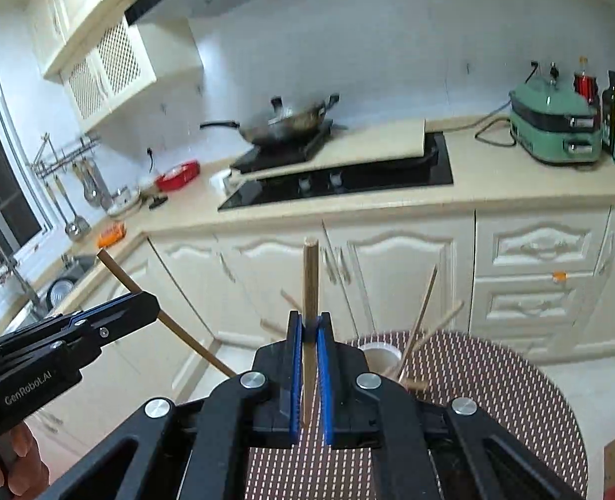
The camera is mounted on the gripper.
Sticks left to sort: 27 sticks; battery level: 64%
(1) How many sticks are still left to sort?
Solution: 27 sticks
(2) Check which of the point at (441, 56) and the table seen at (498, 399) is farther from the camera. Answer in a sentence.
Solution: Between the point at (441, 56) and the table seen at (498, 399), the more distant from the lens is the point at (441, 56).
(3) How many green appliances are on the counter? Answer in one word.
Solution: One
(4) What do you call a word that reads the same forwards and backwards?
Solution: A palindrome
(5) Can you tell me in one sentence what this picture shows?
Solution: A black gripper holds a wooden stick upright above a round patterned table in a kitchen with cream cabinets.
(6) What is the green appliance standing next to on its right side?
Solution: Some bottles
